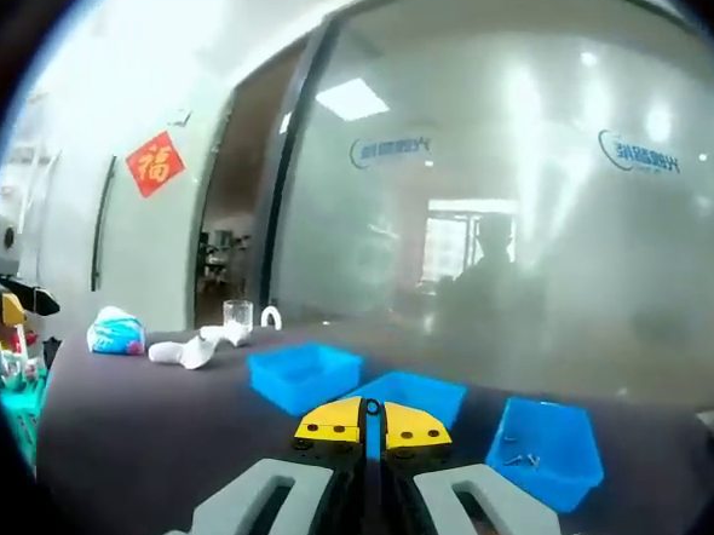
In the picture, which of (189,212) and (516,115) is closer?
(516,115)

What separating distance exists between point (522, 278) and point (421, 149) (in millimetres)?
383

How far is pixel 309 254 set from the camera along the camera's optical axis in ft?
2.511

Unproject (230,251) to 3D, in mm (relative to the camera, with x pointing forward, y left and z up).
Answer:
(1318, 711, 97)

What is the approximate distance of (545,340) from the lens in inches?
15.24

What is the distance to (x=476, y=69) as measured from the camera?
0.487 m

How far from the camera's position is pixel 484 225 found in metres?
0.481

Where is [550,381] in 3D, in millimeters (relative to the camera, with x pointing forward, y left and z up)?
(366, -380, -226)

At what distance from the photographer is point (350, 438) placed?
0.076m

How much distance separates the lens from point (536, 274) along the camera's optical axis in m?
0.411

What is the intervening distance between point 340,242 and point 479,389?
19.61 inches

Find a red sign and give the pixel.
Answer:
[155, 164]

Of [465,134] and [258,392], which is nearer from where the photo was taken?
[258,392]

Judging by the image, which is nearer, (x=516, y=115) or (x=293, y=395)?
(x=293, y=395)

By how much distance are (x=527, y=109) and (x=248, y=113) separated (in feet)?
4.850

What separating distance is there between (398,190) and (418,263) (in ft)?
0.614

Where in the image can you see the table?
(136, 430)

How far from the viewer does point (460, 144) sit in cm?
51.6

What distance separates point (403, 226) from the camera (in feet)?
1.938
